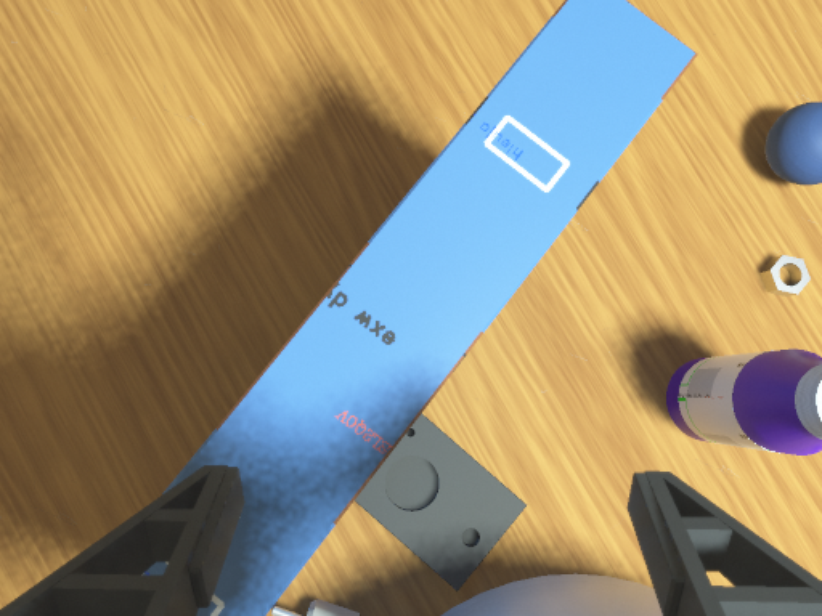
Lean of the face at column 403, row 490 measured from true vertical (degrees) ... 90
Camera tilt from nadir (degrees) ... 8
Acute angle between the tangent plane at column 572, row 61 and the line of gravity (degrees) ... 90
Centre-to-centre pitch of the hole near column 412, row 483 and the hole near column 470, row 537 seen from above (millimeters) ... 39
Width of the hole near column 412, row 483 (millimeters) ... 27
